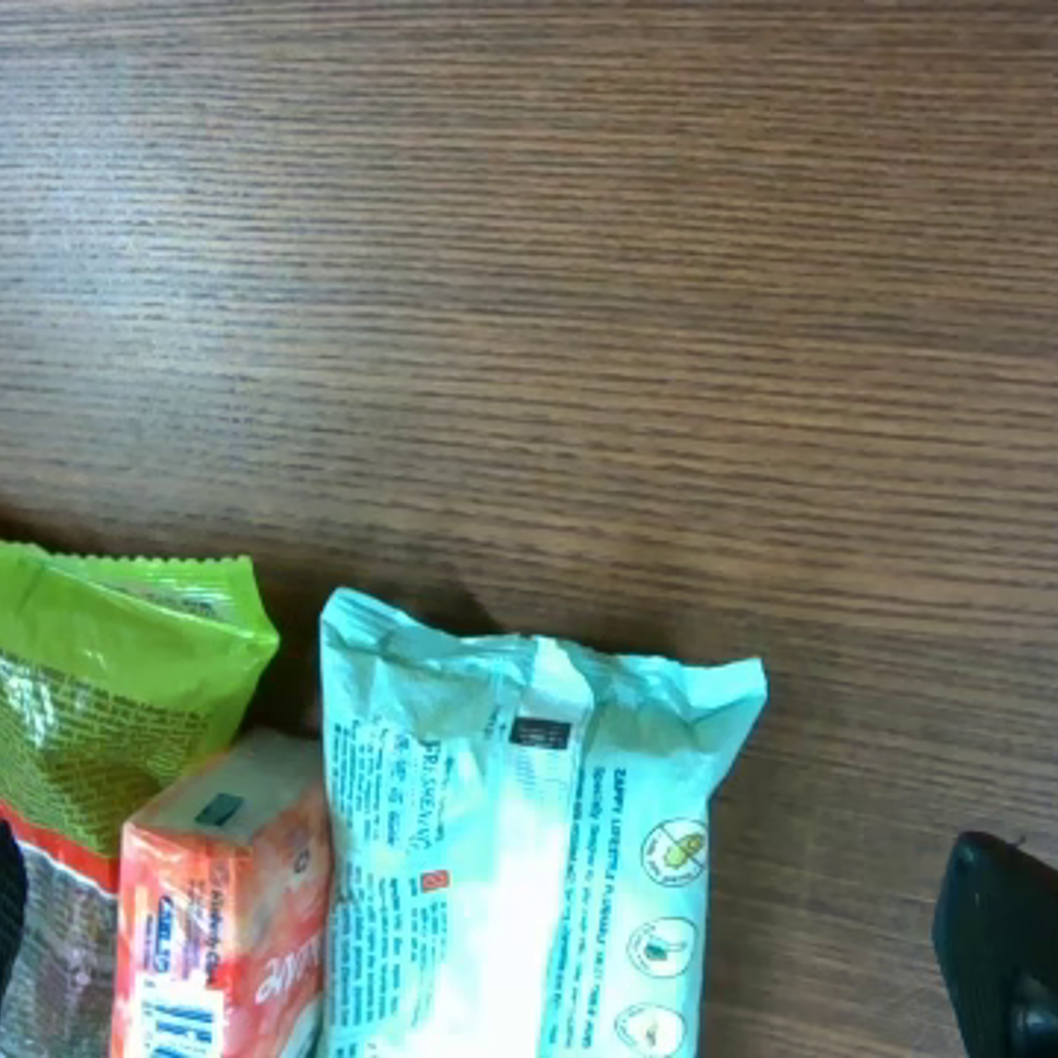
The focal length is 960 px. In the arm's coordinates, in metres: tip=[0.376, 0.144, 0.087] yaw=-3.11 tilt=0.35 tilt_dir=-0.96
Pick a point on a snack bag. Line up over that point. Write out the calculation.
Snack bag: at (530, 753)
Going straight down, the gripper lands at: (562, 669)
Offset right in the image ≈ -0.003 m
Offset up in the image ≈ -0.013 m
Image right, in the arm's axes = (cos(yaw), sin(yaw)) = (cos(-3.11), sin(-3.11)) = (-1.000, -0.032)
Image up, in the arm's axes = (-sin(yaw), cos(yaw)) = (0.032, -1.000)
Move = offset right * image right + offset up * image up = -0.003 * (-1.000, -0.032) + (-0.013) * (0.032, -1.000) = (0.003, 0.013) m
Goal = tip + move = (0.376, 0.144) + (0.003, 0.013) = (0.379, 0.157) m
Length of the move = sqrt(0.003^2 + 0.013^2) = 0.013 m
Already lined up (within 0.02 m)? 0.013 < 0.02, so yes
